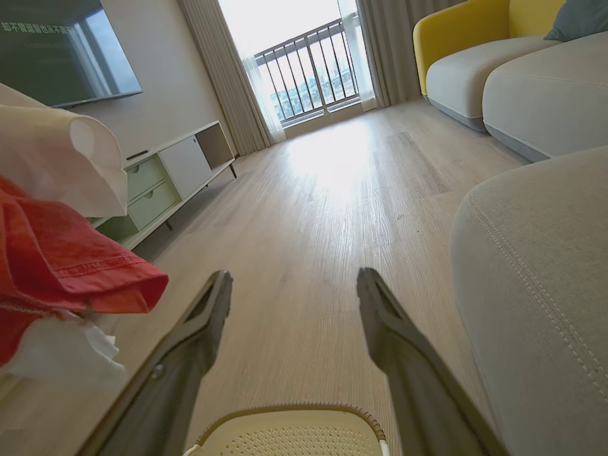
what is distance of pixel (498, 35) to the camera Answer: 7.0 feet
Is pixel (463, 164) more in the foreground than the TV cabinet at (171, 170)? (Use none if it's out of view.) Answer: yes
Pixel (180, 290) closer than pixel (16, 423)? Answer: no
